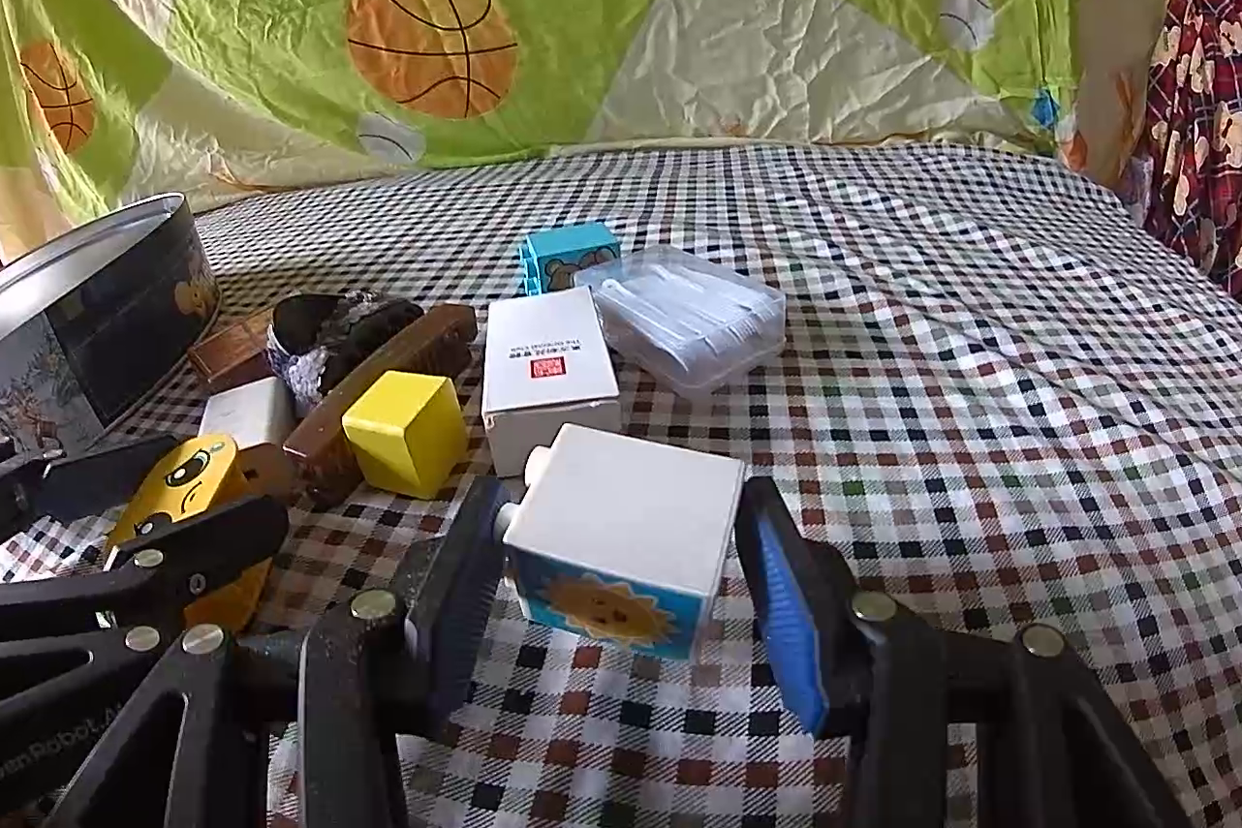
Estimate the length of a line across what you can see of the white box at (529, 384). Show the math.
True size ≈ 4.0 cm
Endpoints: (483, 392), (612, 370)
Size in the image = sqrt((612 - 483)^2 + (392 - 370)^2) = 131 px
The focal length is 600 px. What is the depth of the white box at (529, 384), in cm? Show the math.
Distance from the camera = focal length * true size / size in the image = 600 * 4.0 / 131 = 18.3 cm
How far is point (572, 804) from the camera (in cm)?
9.1
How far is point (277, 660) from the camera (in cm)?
6.4
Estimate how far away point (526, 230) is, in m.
0.373
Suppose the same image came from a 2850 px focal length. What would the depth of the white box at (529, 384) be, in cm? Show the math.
Distance from the camera = focal length * true size / size in the image = 2850 * 4.0 / 131 = 87.0 cm
